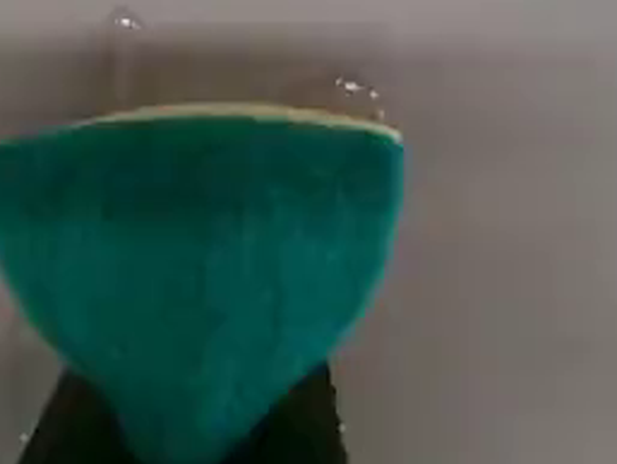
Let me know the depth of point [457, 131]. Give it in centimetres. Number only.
19.4
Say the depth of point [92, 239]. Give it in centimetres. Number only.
12.7
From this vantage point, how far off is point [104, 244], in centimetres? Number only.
12.7
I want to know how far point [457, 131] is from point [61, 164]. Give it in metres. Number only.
0.093
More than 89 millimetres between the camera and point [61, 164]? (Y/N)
Y
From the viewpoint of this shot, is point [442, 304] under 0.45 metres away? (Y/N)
Y
